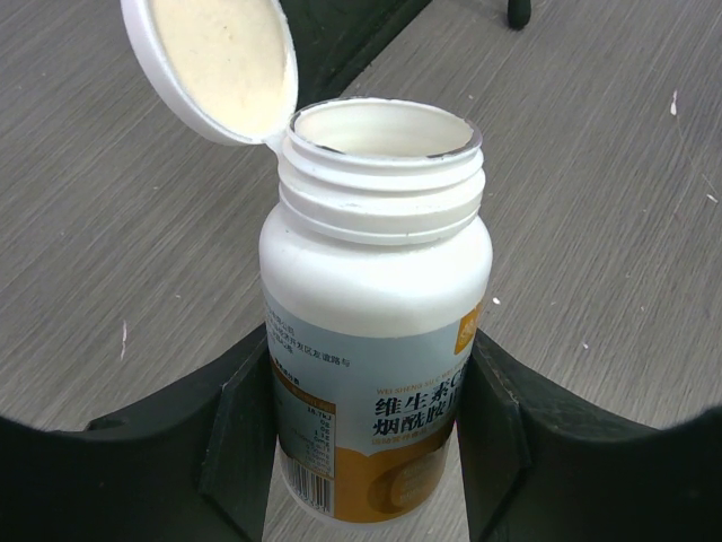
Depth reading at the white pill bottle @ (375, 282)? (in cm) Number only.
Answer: 8.5
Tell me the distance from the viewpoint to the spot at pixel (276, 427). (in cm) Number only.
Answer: 12.5
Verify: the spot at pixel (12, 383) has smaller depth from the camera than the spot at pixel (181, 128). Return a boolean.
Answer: True
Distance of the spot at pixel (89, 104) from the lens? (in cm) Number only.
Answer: 38.8
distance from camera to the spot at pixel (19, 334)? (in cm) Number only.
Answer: 31.3
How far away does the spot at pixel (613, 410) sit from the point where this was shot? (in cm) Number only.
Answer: 29.0
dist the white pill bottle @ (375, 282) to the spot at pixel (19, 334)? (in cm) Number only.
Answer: 31.9
